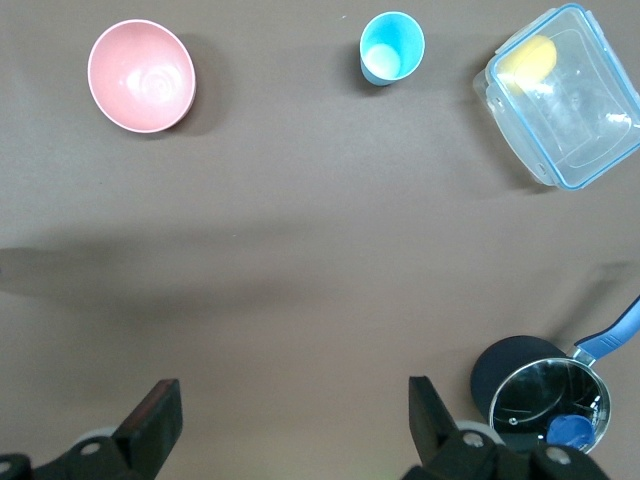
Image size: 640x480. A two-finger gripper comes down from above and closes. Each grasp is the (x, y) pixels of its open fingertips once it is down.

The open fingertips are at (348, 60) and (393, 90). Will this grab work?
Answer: Yes

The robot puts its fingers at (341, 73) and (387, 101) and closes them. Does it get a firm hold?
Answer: No

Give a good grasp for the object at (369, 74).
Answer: [[364, 84], [377, 67]]

